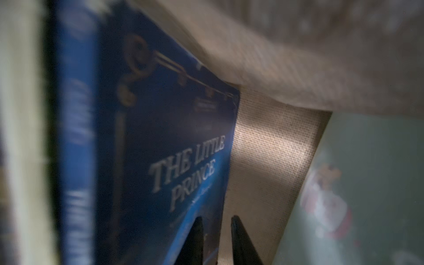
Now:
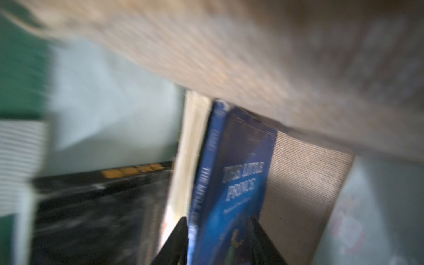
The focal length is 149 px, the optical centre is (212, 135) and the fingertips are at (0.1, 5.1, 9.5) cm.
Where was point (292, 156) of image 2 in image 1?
[258, 123]
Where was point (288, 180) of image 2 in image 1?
[255, 153]
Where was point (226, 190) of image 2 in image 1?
[167, 197]
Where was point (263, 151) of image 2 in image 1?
[223, 121]
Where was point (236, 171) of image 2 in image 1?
[182, 161]
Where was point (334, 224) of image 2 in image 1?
[308, 198]
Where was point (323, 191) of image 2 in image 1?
[294, 160]
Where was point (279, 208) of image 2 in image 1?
[246, 186]
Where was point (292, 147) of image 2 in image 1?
[259, 112]
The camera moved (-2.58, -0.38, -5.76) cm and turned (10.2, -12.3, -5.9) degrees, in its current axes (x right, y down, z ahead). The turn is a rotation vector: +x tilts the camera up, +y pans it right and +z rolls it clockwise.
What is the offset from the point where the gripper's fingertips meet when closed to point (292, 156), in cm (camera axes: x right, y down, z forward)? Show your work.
Match in image 1: (258, 123)
Lens distortion: small
Corrected for the turn = (258, 123) rotated by (-10.2, 12.3, 5.9) degrees = (296, 157)
Shift in x = 296 - 292 = 4 px, too small to triangulate
Depth ≈ 20.4 cm
Right of the camera ≈ 10.9 cm
Down from the camera ≈ 2.7 cm
From the fingertips = (right, down, depth) - fingertips = (10.9, 2.7, 20.4) - (0.1, 5.1, 9.5) = (10.8, -2.4, 10.9) cm
Would the fingertips close on that exact spot? no
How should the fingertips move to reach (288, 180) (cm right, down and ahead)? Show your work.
Match in image 1: (255, 153)
Lens distortion: small, but non-square pixels can throw off triangulation
Depth ≈ 20.5 cm
Right of the camera ≈ 10.4 cm
Down from the camera ≈ 5.8 cm
From the fingertips = (right, down, depth) - fingertips = (10.4, 5.8, 20.5) - (0.1, 5.1, 9.5) = (10.3, 0.7, 11.0) cm
Would the fingertips close on that exact spot? no
